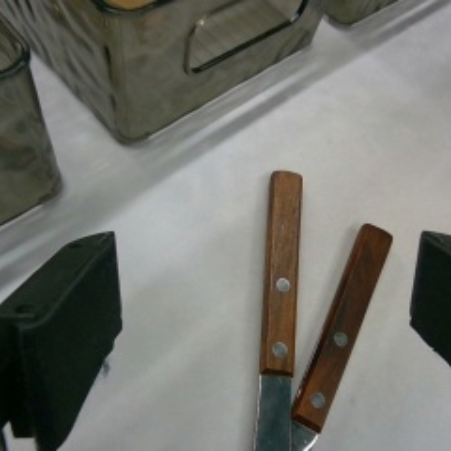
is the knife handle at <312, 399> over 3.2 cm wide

no

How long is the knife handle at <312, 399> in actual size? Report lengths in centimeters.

roughly 9 cm

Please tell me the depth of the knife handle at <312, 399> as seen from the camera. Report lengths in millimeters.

roughly 159 mm

